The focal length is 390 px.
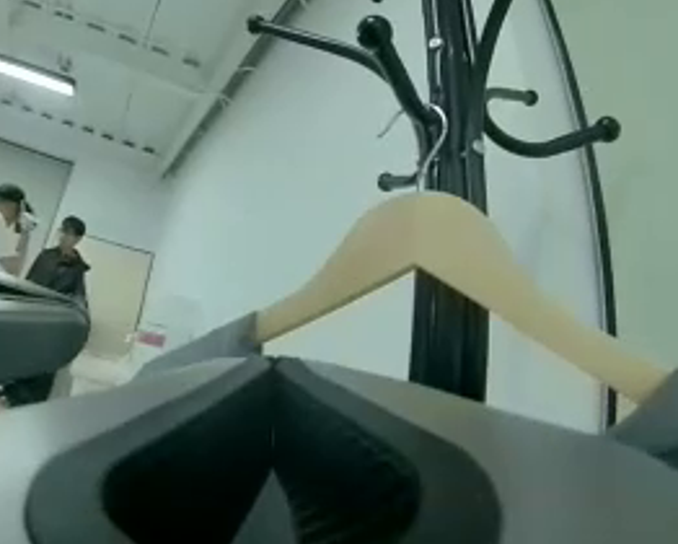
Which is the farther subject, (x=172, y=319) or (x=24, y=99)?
(x=24, y=99)

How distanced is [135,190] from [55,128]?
1.18 meters

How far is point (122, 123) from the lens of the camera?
3.35 metres

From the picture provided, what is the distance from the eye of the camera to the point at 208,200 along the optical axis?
2.47 m

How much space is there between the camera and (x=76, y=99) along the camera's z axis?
9.710 feet

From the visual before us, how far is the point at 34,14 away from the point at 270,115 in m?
1.91

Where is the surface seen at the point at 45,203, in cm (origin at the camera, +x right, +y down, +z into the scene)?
(-314.3, -59.4, 348.5)

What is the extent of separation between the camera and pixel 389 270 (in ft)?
0.74

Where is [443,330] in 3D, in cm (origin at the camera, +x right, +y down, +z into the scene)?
(6.5, 3.7, 24.8)

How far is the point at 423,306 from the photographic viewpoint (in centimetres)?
25.5

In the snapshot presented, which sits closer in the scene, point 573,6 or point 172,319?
point 573,6

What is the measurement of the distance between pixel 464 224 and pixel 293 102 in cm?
153.5

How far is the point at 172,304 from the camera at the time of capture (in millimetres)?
1823

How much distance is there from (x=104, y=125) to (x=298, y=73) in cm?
303.1

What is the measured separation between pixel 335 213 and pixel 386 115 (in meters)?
0.33

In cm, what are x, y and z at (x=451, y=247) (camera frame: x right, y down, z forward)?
(6.1, -1.2, 21.2)

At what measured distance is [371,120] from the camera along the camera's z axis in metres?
1.05

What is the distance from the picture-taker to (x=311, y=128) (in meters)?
1.37

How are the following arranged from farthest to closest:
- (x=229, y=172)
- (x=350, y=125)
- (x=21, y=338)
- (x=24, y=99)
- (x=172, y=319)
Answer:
1. (x=24, y=99)
2. (x=229, y=172)
3. (x=172, y=319)
4. (x=350, y=125)
5. (x=21, y=338)

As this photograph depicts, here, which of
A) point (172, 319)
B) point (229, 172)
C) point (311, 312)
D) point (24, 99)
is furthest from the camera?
point (24, 99)

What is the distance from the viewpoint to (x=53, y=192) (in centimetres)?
353.1

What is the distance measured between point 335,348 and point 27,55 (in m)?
3.33

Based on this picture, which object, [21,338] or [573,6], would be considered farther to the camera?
[573,6]
